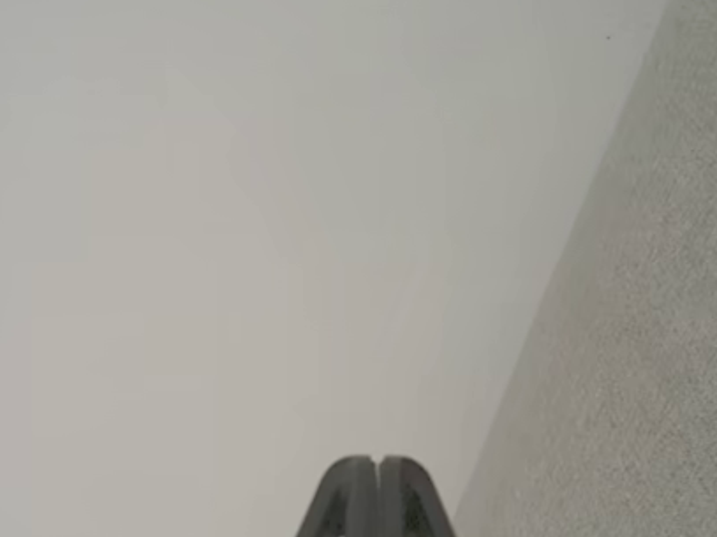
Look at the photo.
The camera is separated from pixel (184,518) by 75.9 cm.
The camera is separated from pixel (20,236) by 63.4 cm.
Pixel (550,208) has a depth from the camera of 66.7 cm.
The actual distance between pixel (497,168) and pixel (402,402) is close to 21.4 cm.
Pixel (402,402) is at a depth of 73.0 cm.
The segment joining pixel (434,333) and pixel (550,208) has a length of 13.6 cm.
From the look of it, pixel (497,168) is 65.0 cm from the camera.
Measured in 3D, the distance from pixel (184,518) to pixel (20,236) is 28.9 cm.
